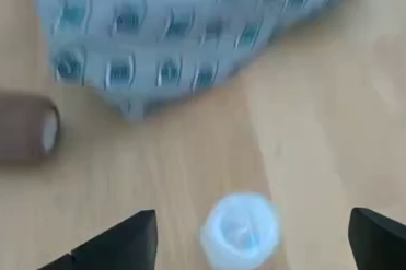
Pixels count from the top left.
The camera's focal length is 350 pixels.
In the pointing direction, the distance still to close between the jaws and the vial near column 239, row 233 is 8.1cm.
